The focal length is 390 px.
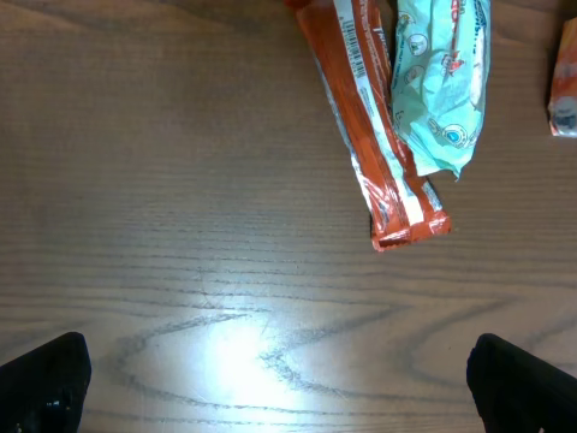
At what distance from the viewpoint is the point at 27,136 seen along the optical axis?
8.87 inches

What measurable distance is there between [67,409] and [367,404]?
25.8 cm

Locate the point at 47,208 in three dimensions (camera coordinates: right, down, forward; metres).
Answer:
(-0.149, -0.005, 0.235)

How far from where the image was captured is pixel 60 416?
0.274ft

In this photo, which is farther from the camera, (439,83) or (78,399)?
(439,83)

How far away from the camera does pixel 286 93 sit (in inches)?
9.55

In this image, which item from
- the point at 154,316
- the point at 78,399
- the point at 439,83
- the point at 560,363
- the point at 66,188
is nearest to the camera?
the point at 78,399

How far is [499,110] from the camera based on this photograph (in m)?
0.27

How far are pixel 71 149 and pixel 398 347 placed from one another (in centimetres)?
26.0

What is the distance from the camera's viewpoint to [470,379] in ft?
0.31

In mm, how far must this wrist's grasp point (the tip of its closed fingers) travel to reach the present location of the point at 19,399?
52

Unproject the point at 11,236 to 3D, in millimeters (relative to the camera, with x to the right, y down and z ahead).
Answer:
(-172, 12, 235)

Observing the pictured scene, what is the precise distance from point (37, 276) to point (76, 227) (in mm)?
41

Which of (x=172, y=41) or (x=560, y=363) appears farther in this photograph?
(x=560, y=363)

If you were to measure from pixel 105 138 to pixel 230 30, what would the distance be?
0.326 ft

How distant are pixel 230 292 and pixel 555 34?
0.28 meters

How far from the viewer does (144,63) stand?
22.7 cm

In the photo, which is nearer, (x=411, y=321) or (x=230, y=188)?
(x=230, y=188)

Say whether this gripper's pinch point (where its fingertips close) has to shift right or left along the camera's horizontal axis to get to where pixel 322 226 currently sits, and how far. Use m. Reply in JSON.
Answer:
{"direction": "right", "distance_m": 0.026}

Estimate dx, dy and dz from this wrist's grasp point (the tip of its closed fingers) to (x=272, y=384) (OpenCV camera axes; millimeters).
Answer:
(-8, 88, 187)

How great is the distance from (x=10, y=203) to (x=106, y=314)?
9.1 centimetres

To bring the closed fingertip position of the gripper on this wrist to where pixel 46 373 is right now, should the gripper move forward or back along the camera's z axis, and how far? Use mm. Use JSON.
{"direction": "back", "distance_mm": 17}

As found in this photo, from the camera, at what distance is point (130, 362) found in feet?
0.86

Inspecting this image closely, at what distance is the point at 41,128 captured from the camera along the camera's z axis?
0.740ft

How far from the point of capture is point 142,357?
26.4 centimetres

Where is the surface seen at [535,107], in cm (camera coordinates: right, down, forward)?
(16.9, -7.5, 27.0)

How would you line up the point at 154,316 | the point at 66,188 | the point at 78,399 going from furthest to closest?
the point at 154,316, the point at 66,188, the point at 78,399
